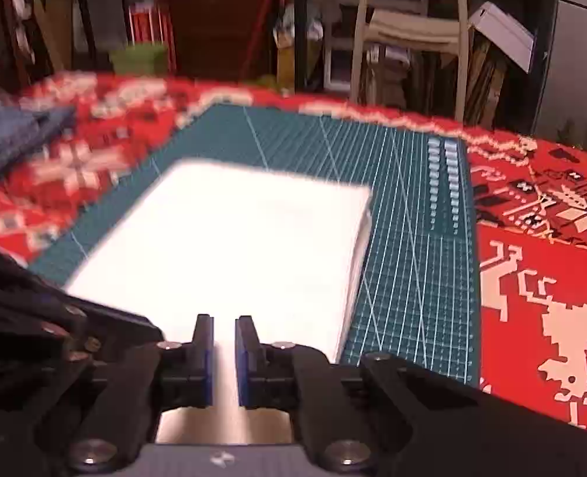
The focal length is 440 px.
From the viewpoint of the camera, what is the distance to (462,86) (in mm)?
1166

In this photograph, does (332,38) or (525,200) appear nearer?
(525,200)

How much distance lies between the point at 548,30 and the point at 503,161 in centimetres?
126.1

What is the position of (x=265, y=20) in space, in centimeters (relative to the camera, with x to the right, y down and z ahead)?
(-8.8, -88.3, 160.7)

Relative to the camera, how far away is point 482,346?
0.773ft

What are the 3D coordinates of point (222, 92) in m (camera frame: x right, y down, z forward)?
(-0.089, -0.191, 0.539)

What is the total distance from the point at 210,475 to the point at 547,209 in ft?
1.286

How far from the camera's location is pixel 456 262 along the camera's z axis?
29.3 centimetres

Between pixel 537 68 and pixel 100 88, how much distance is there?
1.497 metres

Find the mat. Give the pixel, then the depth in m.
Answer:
(414, 245), 0.307 m

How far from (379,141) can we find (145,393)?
40.3 centimetres

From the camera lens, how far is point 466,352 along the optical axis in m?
0.231

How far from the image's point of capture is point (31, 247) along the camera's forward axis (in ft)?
0.934

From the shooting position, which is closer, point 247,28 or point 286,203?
point 286,203

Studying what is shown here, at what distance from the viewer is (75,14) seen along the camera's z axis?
215.8 cm

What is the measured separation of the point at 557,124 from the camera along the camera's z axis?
138.5 cm

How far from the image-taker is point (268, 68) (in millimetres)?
1773

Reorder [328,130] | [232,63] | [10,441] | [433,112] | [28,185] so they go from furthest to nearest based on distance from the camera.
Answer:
[232,63]
[433,112]
[328,130]
[28,185]
[10,441]
